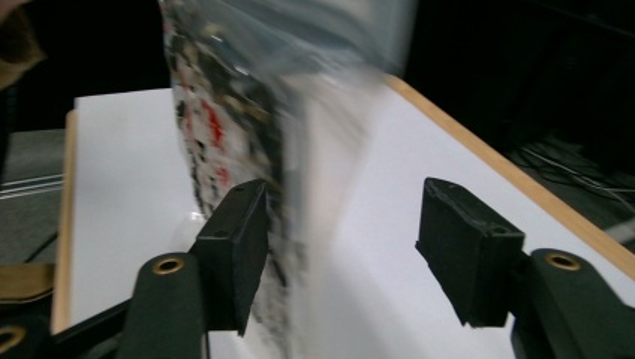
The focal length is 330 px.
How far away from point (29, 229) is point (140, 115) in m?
0.937

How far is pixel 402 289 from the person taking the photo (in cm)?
30.1

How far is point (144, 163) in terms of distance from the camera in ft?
1.251

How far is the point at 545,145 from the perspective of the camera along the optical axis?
1840 mm

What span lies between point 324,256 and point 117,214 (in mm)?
211

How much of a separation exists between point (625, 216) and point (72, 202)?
2.005 m

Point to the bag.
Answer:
(225, 112)

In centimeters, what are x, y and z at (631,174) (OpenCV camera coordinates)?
(161.8, -2.7, 166.8)

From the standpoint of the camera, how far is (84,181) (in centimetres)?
35.3

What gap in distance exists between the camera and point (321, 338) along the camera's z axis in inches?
10.20

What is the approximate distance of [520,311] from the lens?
0.070 m

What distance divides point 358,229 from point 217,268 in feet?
0.951

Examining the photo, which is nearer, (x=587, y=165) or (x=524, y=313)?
(x=524, y=313)

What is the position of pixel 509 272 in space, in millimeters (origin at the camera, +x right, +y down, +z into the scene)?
(43, 21, 72)

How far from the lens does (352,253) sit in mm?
325

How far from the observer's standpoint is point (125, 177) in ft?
1.192

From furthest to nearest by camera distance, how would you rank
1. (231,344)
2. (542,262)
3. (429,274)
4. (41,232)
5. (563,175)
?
(563,175) → (41,232) → (429,274) → (231,344) → (542,262)

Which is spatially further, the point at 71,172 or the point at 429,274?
the point at 71,172
